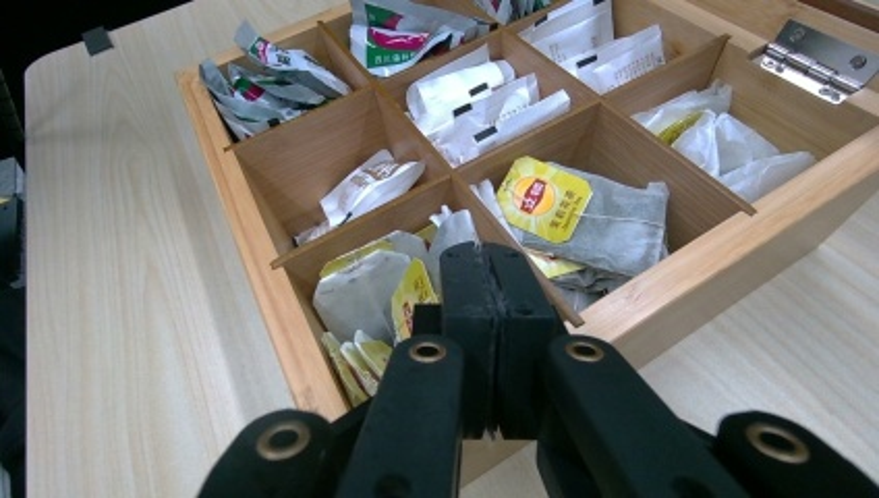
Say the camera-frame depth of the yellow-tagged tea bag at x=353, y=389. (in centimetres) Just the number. 13.4
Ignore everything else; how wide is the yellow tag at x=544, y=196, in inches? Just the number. 1.2
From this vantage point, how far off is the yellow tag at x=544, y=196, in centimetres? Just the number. 17.1
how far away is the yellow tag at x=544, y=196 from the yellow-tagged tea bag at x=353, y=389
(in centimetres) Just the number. 9.7
